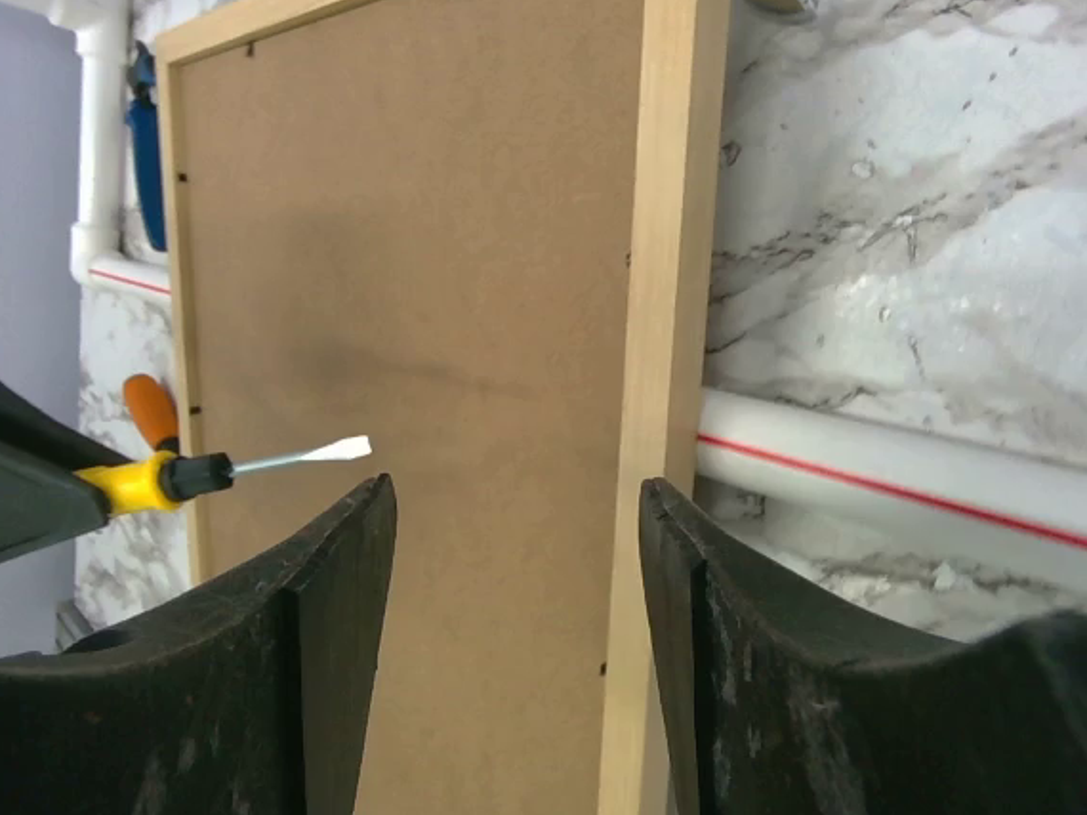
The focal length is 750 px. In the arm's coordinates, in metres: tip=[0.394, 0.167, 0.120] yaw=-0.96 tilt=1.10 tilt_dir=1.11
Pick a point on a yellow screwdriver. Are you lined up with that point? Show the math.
Yellow screwdriver: pixel (163, 481)
Spot straight below the gripper: (719, 471)
Error right in the picture ≈ -0.132 m
Error up in the picture ≈ -0.003 m
Picture right, in the arm's axes = (cos(yaw), sin(yaw)) = (cos(-0.96), sin(-0.96)) = (0.574, -0.819)
Picture up, in the arm's axes = (-sin(yaw), cos(yaw)) = (0.819, 0.574)
Move = error right × picture right + error up × picture up = -0.132 × (0.574, -0.819) + (-0.003) × (0.819, 0.574) = (-0.078, 0.106) m
Goal = tip + move = (0.394, 0.167) + (-0.078, 0.106) = (0.316, 0.273) m
Length of the move = √((-0.078)² + 0.106²) = 0.132 m
Lined up (within 0.02 m)? 0.132 ≥ 0.02, so no
